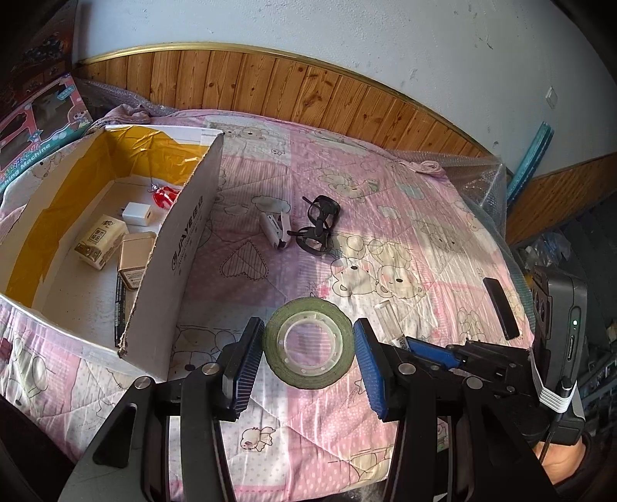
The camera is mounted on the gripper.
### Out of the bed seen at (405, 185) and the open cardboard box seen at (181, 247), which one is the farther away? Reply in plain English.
The bed is further away.

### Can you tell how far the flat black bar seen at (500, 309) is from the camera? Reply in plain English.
The flat black bar seen at (500, 309) sits about 0.43m away.

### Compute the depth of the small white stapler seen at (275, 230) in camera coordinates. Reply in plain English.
0.34m from the camera.

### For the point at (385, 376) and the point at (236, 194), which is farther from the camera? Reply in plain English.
The point at (236, 194) is further away.

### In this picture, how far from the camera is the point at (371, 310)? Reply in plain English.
Somewhere near 0.33m.

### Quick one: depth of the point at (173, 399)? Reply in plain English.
Looks like 0.06m.

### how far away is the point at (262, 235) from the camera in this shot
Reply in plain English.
0.35m or so.

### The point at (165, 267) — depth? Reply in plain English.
The camera is 0.17m from the point at (165, 267).

